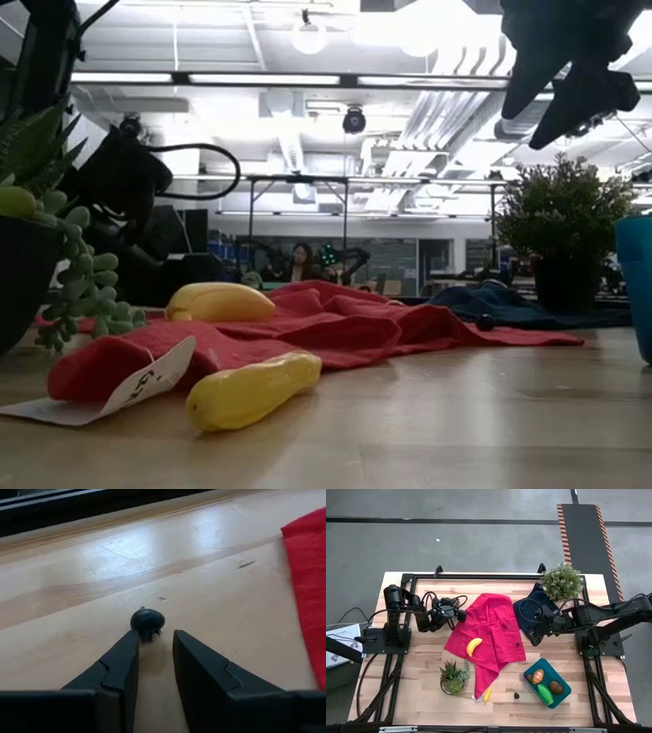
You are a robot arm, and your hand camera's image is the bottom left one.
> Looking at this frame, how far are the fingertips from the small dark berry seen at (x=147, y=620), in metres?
0.011 metres.
